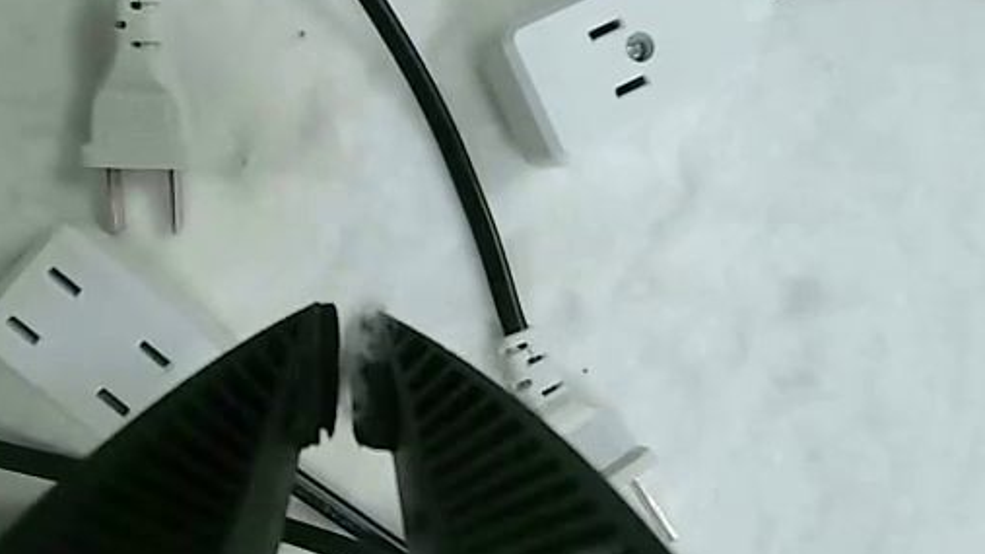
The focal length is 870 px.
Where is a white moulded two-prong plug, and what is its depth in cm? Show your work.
Location: (138, 125)
Edges: (95, 96), (188, 108)
Apparent size = √((188 - 95)² + (108 - 96)²) = 94 px
Actual size ≈ 1.8 cm
Depth = focal length × actual size / apparent size = 870 × 1.8 / 94 = 16.7 cm
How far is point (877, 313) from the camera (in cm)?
19.2
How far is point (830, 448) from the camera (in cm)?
19.2
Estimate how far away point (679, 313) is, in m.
0.190
